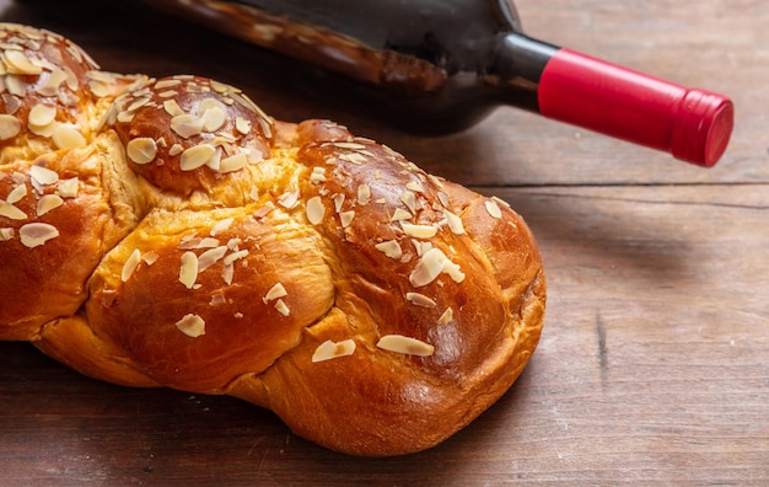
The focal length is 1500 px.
How far away does the sliced almond @ (405, 346) sit from the point where this was shot? I need it in centimetres. Round it. Say it as you would aloud. -> forty-two centimetres
which of point (462, 51) and point (236, 230) does the camera see from farther away -> point (462, 51)
What distance is the red foil bottle cap @ (636, 107) from the camera at? I need it in centimetres. Round it. Say it as you would aloud. -> forty-seven centimetres
I need the actual distance from the red foil bottle cap @ (636, 107) to the sliced almond @ (405, 346), not the on-screen one. I need it in centimetres. Round it. Say it as you would aloud. -> eleven centimetres
How far off is point (740, 406) from whoever took this picture? I need it in centimetres. Round it. Say it as you would aloud. -> forty-six centimetres
Roughly how far is point (740, 406) from point (462, 51) in the actual scene? I need it in centimetres. Round it. Say it as you would aloud. -> fifteen centimetres
Depth to point (138, 143), please. I need it in centimetres. Round it. Say it as you would aloud. -> forty-four centimetres
How far apart are point (236, 230) and point (138, 143) in real space, point to point? I need it in centimetres. Round it. Say it as you would aloud. -> four centimetres
